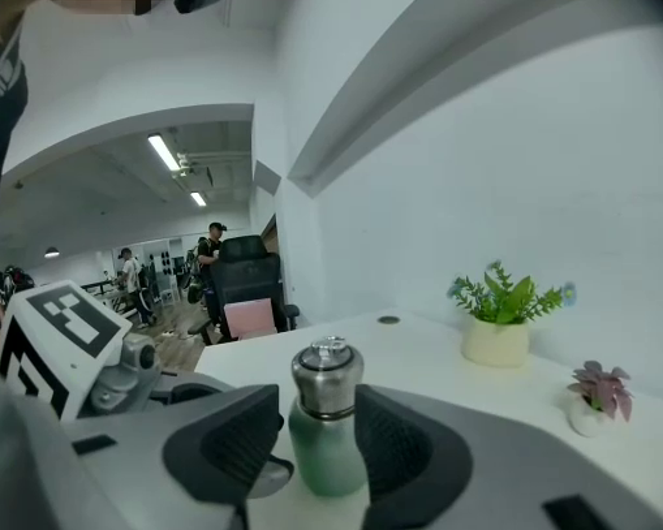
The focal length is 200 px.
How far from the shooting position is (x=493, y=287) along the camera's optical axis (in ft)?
1.011

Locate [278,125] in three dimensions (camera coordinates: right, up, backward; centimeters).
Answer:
(-34.8, 97.6, -120.3)

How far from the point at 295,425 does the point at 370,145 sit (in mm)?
838

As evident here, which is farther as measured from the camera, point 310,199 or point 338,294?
point 310,199

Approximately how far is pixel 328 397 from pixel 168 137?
3872 millimetres

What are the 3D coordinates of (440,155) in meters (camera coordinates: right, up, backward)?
(0.281, 0.285, -0.450)

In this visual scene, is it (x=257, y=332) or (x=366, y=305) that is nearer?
(x=366, y=305)

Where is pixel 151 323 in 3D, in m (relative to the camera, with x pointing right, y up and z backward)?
(-3.681, -1.109, -2.962)

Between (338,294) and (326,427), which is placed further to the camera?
(338,294)

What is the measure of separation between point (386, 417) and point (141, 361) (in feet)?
0.525

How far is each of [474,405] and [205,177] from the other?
5198 mm

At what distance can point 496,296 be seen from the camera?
29.6 cm

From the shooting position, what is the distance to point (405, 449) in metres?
0.059

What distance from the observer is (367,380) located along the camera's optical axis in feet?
0.936

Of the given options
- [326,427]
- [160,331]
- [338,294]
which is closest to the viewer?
[326,427]

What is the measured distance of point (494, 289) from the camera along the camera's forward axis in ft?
0.996

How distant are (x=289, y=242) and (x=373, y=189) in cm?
69.9

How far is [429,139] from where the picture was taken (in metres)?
0.472

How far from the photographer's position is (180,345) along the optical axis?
2.132 metres

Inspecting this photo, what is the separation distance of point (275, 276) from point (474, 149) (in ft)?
4.363

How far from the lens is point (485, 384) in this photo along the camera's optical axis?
22.6cm

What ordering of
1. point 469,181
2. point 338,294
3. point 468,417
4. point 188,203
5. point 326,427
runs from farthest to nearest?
point 188,203 > point 338,294 > point 469,181 > point 326,427 > point 468,417

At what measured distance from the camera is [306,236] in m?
1.288
